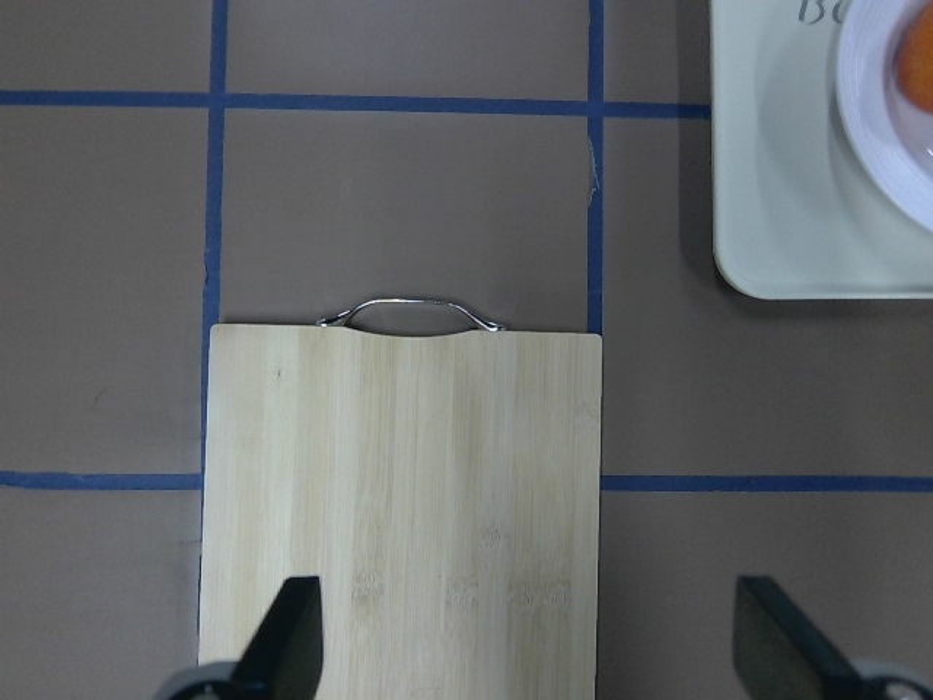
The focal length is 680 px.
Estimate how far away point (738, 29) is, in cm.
43.3
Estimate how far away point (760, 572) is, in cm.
42.9
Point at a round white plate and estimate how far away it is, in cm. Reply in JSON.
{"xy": [889, 131], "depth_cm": 43.4}
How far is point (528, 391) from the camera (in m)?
0.42
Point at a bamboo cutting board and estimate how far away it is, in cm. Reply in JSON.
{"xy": [419, 473], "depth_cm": 41.6}
